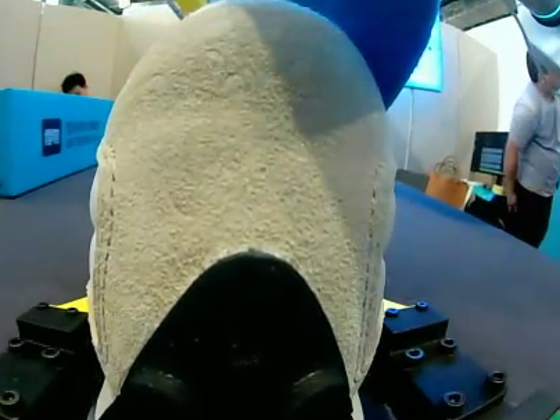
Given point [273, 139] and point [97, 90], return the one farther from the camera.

point [97, 90]

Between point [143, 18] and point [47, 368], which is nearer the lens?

point [47, 368]

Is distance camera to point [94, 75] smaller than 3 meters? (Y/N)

Y

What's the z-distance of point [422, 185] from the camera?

1.38 meters

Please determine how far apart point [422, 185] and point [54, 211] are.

1.50 meters

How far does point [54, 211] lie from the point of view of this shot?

0.25 meters

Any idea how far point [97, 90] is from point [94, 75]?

0.14 meters

